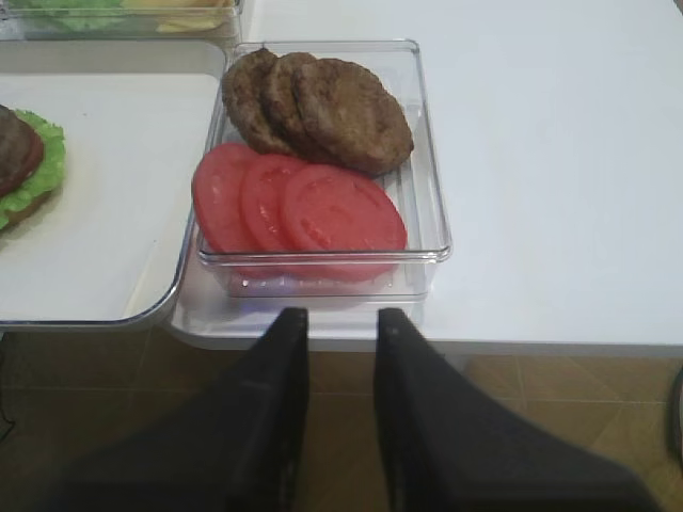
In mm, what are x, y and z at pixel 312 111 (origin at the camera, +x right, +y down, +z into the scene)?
(-20, -80, 324)

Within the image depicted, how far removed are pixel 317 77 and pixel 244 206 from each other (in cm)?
10.8

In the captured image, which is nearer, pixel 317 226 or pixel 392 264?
pixel 392 264

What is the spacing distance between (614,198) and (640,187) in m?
0.02

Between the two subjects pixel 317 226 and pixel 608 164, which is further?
pixel 608 164

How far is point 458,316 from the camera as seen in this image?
30.1cm

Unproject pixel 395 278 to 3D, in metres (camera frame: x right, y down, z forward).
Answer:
(0.030, 0.023, 0.306)

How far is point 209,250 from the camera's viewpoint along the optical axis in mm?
275

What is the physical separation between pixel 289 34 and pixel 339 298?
27.3 centimetres

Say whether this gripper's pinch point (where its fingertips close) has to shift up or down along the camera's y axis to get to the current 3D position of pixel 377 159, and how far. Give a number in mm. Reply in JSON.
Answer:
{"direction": "up", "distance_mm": 76}

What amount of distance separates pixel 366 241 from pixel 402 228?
0.097ft

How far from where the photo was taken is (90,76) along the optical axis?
429 millimetres

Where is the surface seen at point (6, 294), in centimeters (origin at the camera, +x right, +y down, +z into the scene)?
(-19.6, 3.2, 30.5)

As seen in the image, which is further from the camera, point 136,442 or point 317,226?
point 317,226

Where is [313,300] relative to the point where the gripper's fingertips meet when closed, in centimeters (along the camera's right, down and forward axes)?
(-1.8, 1.1, 18.4)

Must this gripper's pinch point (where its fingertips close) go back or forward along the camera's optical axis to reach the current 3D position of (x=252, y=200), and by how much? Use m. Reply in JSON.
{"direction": "forward", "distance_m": 0.171}

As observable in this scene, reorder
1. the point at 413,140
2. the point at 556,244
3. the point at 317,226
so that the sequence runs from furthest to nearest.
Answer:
1. the point at 413,140
2. the point at 556,244
3. the point at 317,226

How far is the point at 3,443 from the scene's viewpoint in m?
1.01

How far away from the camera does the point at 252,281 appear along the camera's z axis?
0.958ft

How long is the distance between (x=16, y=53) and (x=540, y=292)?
0.44 metres

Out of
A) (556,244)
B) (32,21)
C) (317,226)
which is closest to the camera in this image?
(317,226)

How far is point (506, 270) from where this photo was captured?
32.0 centimetres

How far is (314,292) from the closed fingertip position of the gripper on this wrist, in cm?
18.1

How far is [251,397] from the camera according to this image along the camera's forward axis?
0.253 ft

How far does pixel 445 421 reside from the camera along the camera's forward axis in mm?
70

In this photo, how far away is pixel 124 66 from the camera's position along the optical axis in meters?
0.43

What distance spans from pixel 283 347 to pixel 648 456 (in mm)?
1154
